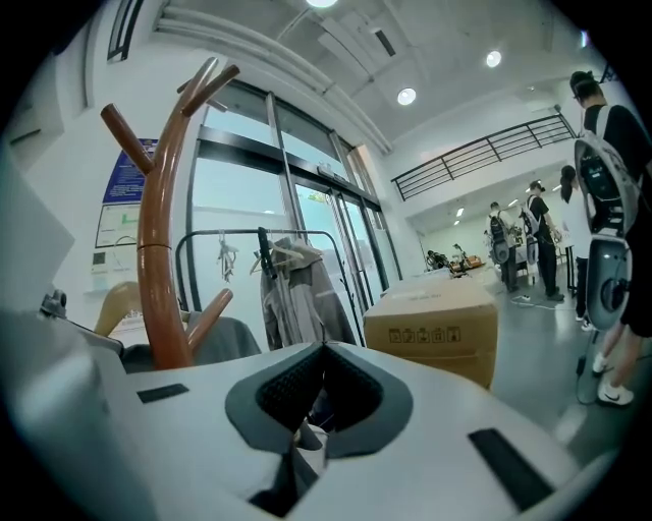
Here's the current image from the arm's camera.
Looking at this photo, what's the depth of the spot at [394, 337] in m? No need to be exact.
0.4
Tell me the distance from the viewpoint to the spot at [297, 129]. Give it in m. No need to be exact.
2.2
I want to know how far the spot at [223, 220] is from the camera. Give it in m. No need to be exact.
1.0
